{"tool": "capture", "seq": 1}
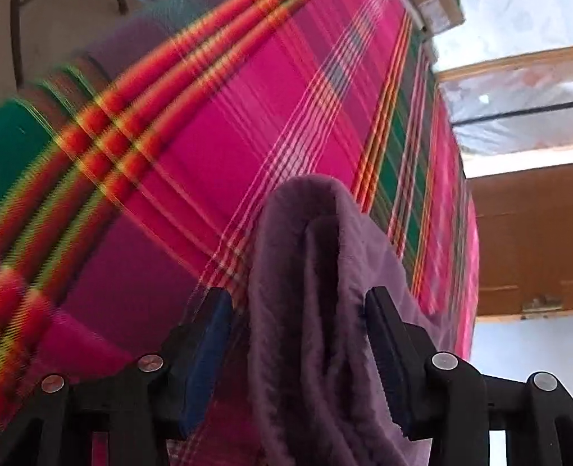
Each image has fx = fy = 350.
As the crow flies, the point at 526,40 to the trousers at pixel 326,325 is 150.5 centimetres.
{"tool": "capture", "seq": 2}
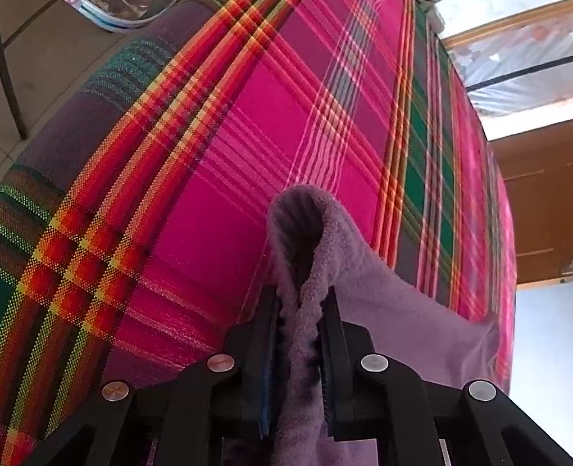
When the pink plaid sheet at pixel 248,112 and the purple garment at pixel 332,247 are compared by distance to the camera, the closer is the purple garment.
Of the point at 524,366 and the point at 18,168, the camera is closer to the point at 18,168.
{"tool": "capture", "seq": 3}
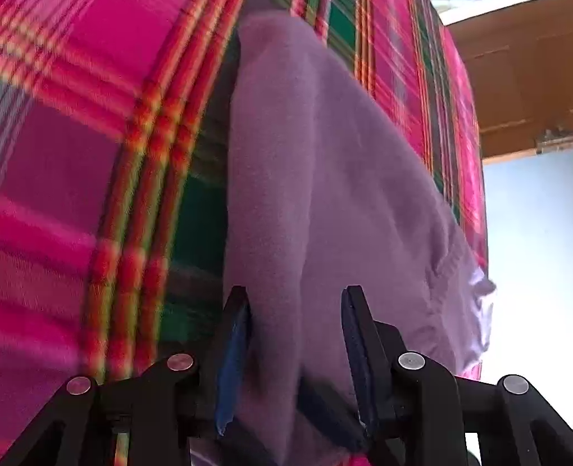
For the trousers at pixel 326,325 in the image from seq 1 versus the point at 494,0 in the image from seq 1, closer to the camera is the trousers at pixel 326,325 in the image from seq 1.
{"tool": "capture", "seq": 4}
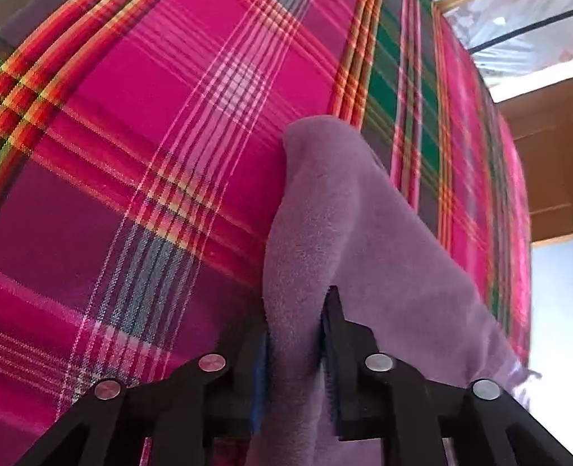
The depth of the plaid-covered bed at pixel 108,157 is 10.7 centimetres.
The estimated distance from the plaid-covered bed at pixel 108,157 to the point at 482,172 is 44.1 centimetres.
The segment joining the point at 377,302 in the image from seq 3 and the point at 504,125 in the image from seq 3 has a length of 135.7 centimetres.
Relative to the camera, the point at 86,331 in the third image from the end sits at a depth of 8.1 centimetres.
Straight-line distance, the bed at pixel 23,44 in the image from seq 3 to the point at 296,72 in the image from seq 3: 12.2 centimetres.
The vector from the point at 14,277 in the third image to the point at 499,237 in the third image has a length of 164.6 centimetres.
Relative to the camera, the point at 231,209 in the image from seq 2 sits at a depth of 12.5 centimetres.
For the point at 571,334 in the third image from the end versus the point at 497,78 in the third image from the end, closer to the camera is the point at 571,334 in the third image from the end.
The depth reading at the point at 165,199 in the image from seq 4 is 12.0 centimetres.
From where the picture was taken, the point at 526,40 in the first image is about 98.5 centimetres away.
